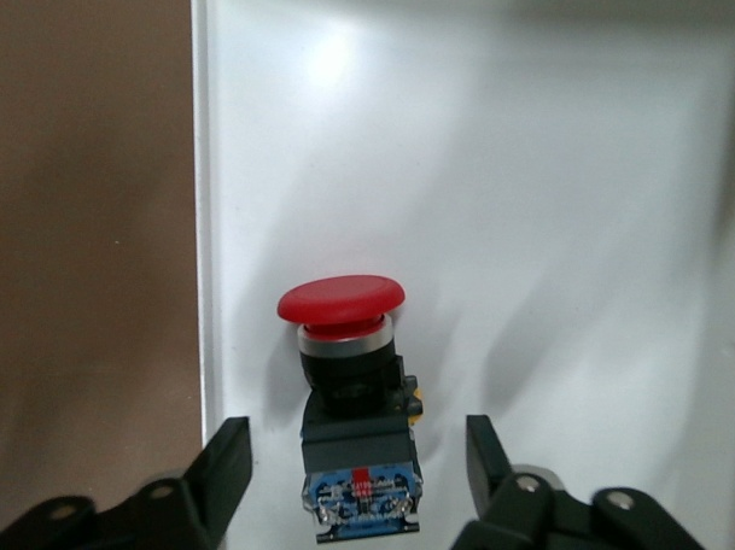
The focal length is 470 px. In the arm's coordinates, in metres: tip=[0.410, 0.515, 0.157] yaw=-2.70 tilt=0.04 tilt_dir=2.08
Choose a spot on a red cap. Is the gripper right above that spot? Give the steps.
Red cap: at (342, 303)
Going straight down, the gripper lands at: (363, 381)
Offset right in the picture ≈ -0.009 m
Offset up in the picture ≈ 0.035 m
Picture right, in the arm's axes = (cos(yaw), sin(yaw)) = (cos(-2.70), sin(-2.70)) = (-0.904, -0.427)
Picture up, in the arm's axes = (-sin(yaw), cos(yaw)) = (0.427, -0.904)
Move = offset right × picture right + offset up × picture up = -0.009 × (-0.904, -0.427) + 0.035 × (0.427, -0.904) = (0.023, -0.028) m
New position = tip + move = (0.410, 0.515) + (0.023, -0.028) = (0.433, 0.487) m
Distance to move = √(0.023² + (-0.028)²) = 0.036 m
Lined up (within 0.02 m)? 0.036 ≥ 0.02, so no
